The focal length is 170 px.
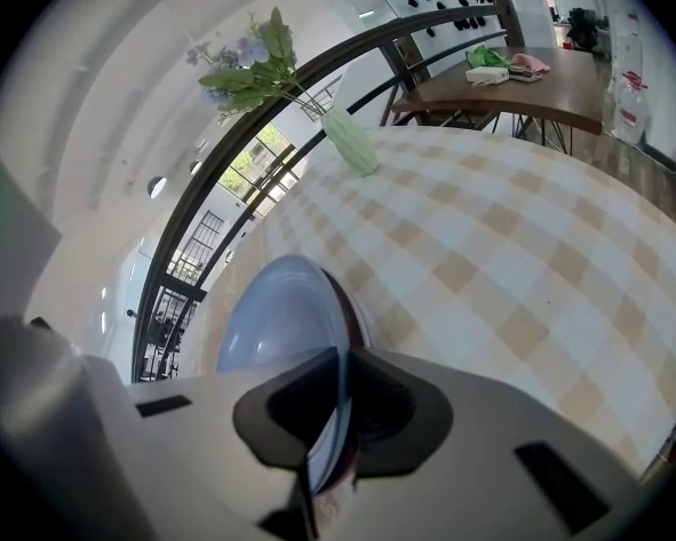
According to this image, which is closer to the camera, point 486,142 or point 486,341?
point 486,341

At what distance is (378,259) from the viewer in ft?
0.630

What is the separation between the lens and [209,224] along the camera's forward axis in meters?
5.862

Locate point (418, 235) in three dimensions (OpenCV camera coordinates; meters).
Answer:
(0.086, -0.038, 0.172)

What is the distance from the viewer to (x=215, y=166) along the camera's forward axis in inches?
18.21

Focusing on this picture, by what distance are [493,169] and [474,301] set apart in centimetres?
16.2

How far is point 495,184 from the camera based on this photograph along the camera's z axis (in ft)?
0.438

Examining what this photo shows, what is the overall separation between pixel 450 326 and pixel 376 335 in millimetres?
65

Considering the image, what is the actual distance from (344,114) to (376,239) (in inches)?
7.61

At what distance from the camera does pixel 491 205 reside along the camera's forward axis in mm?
131

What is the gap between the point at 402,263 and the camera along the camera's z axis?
17.1 cm

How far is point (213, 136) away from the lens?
153.49 inches

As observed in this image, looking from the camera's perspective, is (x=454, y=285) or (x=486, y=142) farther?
(x=486, y=142)

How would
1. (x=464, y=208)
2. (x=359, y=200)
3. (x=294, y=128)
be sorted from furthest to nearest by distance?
(x=294, y=128) → (x=359, y=200) → (x=464, y=208)

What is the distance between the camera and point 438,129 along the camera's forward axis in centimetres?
22.6

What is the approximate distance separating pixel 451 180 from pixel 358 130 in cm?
15.9

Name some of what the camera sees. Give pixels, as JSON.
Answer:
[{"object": "blue plate", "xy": [275, 316]}]

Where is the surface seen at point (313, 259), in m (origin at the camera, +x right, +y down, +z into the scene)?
(-0.037, -0.018, 0.266)
